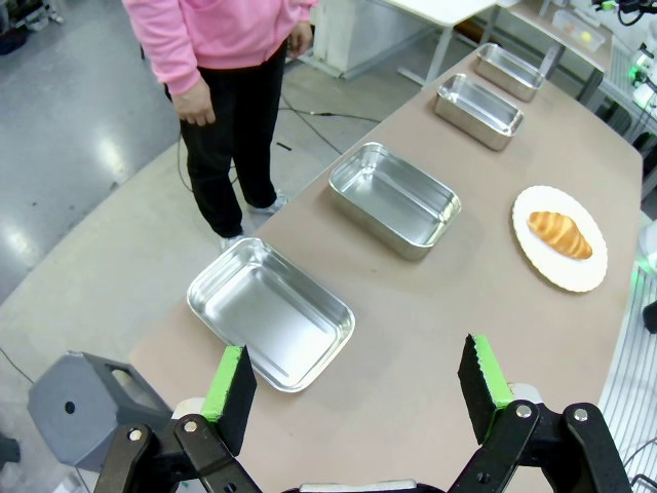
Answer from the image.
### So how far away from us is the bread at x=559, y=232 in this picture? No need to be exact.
56 cm

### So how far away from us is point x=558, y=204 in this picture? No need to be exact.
63 cm

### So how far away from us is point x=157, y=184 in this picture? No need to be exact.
166 cm

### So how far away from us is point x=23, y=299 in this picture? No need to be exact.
130 cm

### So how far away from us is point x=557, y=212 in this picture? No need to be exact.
62 cm

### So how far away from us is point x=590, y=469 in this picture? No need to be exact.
6 cm

